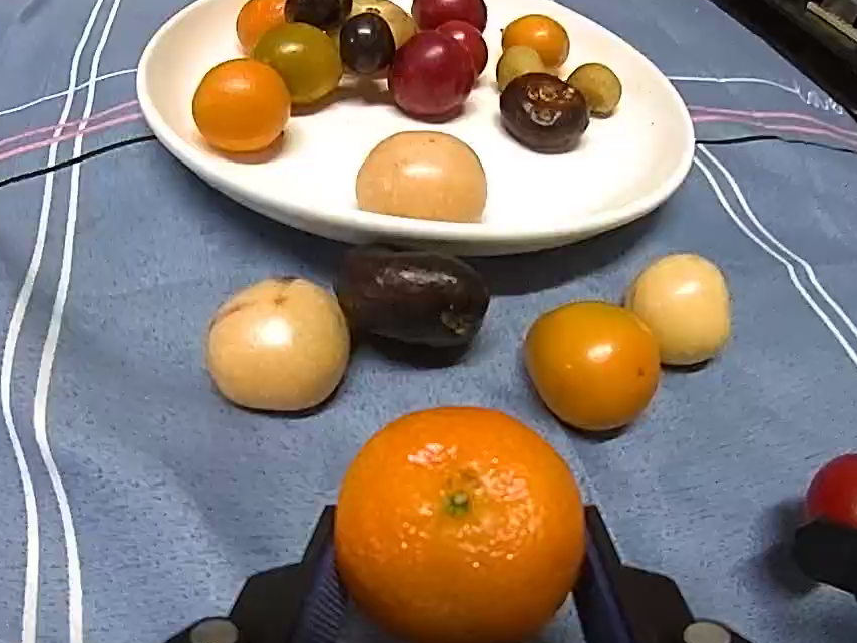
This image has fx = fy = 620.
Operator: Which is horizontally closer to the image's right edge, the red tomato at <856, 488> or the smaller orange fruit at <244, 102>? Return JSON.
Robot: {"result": "the red tomato"}
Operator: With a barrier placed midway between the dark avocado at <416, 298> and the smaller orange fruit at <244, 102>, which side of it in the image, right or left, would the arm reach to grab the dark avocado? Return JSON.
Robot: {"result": "right"}
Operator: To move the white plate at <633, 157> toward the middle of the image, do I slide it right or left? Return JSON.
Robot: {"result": "left"}
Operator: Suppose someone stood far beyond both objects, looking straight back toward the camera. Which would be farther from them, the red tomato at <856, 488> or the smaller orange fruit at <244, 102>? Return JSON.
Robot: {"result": "the red tomato"}
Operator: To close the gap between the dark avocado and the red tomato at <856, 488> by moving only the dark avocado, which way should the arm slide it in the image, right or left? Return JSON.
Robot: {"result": "right"}
